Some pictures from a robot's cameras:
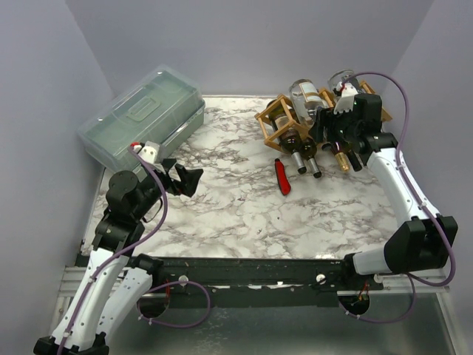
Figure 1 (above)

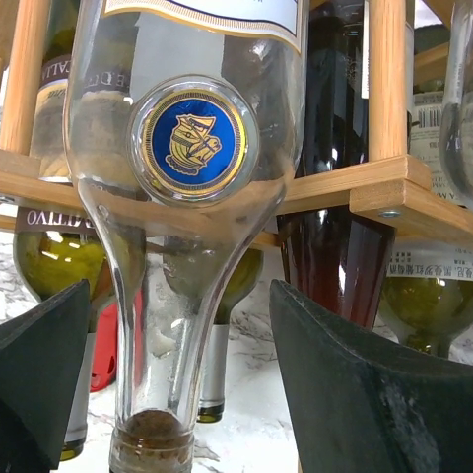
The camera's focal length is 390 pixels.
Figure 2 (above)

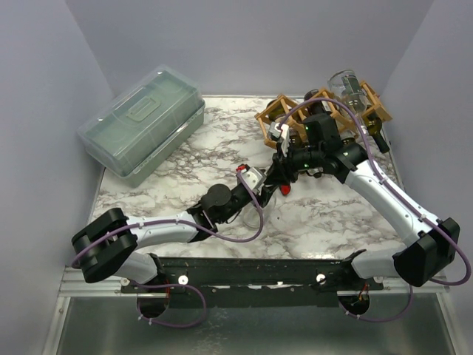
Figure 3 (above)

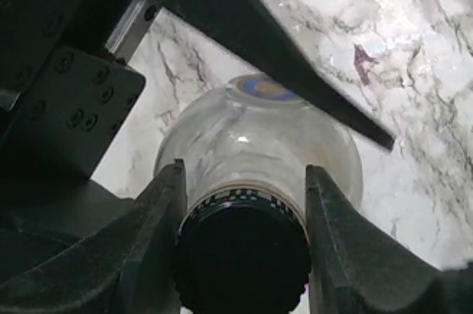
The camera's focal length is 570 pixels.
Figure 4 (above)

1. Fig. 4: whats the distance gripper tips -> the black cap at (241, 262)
~0.037 meters
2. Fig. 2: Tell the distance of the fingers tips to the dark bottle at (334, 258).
~0.097 meters
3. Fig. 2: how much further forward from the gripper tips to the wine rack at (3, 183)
~0.031 meters
